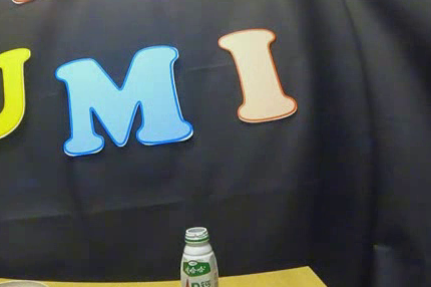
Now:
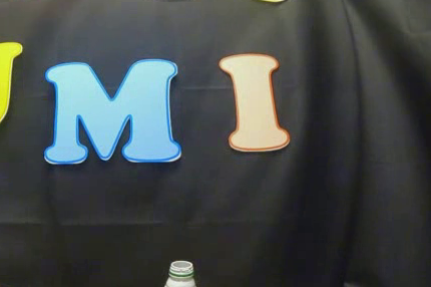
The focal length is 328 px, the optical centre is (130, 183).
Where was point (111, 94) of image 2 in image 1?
[119, 84]
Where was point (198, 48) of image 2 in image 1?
[196, 31]
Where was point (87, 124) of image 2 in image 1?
[100, 115]
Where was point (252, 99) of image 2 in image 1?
[254, 72]
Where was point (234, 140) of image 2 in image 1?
[242, 113]
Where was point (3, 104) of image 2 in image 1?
[20, 107]
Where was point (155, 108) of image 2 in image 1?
[163, 92]
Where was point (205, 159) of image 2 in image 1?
[217, 134]
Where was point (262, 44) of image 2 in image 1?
[256, 19]
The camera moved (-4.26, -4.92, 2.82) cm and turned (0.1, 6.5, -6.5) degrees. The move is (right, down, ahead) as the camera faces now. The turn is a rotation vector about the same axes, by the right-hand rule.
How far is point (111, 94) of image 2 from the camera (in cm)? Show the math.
In image 1: (119, 84)
Lens distortion: too large to triangulate
Estimated depth: about 80.3 cm
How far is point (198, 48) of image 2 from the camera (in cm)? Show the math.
In image 1: (196, 31)
Lens distortion: too large to triangulate
Estimated depth: about 79.0 cm
